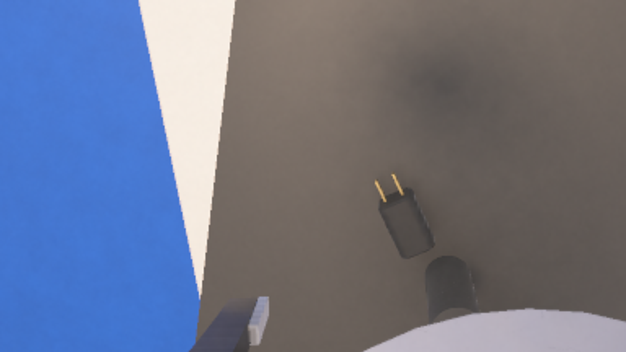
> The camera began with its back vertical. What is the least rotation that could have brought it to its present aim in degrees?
70 degrees
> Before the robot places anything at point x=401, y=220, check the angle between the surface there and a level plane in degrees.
0 degrees
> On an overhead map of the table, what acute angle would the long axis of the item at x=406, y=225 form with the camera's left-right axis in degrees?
64 degrees
